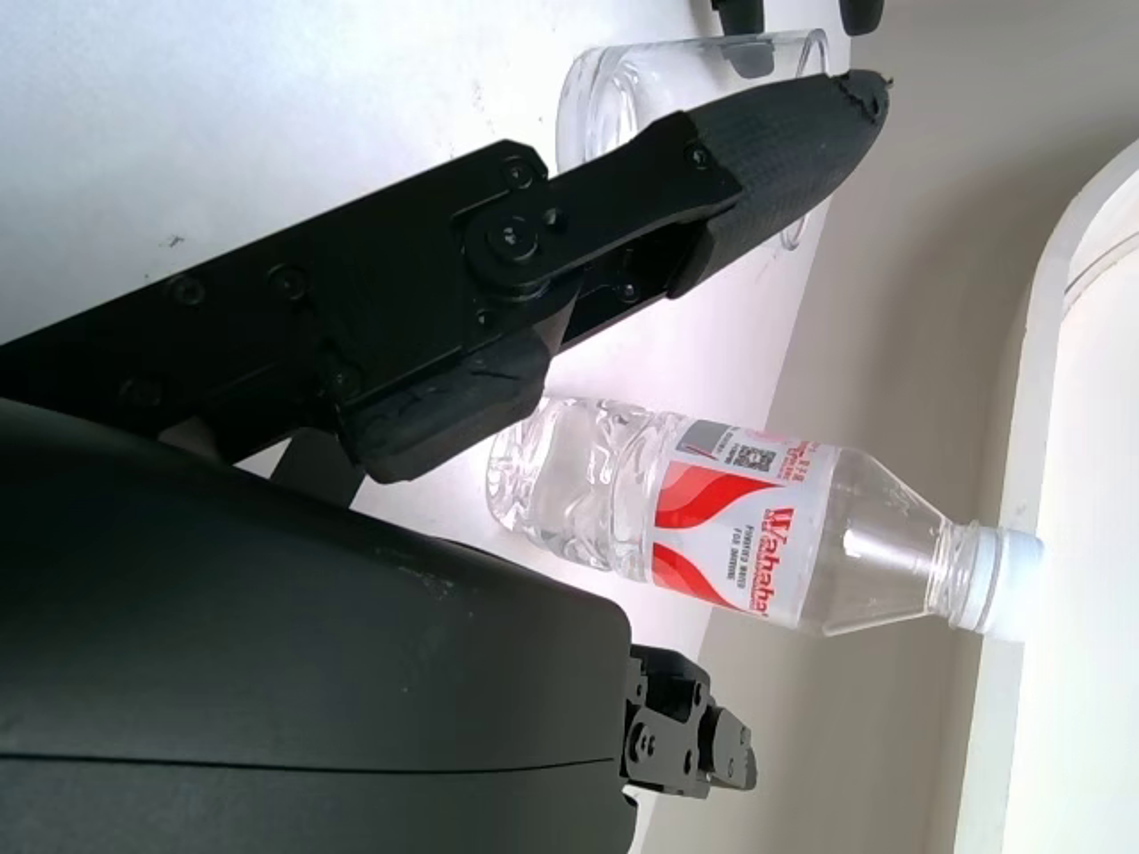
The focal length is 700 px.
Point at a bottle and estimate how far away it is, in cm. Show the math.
Pixel: (792, 532)
Edge pixels: (489, 472), (1033, 582)
Span in pixels = √((1033 − 489)² + (582 − 472)²) = 555 px
Physical span ≈ 16.8 cm
Distance from the camera = focal length × physical span / span in pixels = 700 × 16.8 / 555 = 21.2 cm
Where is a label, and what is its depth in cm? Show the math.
Pixel: (741, 499)
Edge pixels: (719, 603), (758, 433)
Span in pixels = √((758 − 719)² + (603 − 433)²) = 174 px
Physical span ≈ 5.5 cm
Distance from the camera = focal length × physical span / span in pixels = 700 × 5.5 / 174 = 22.1 cm
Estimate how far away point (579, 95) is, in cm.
24.4
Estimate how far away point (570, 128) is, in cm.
24.6
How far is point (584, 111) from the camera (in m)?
0.245
